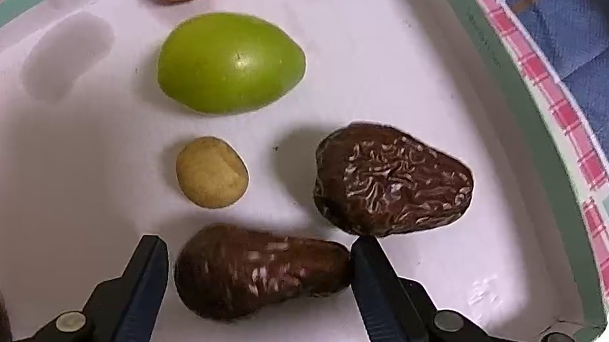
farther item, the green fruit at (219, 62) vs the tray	The tray
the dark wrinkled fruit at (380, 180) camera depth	11 cm
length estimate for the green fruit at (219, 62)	5 cm
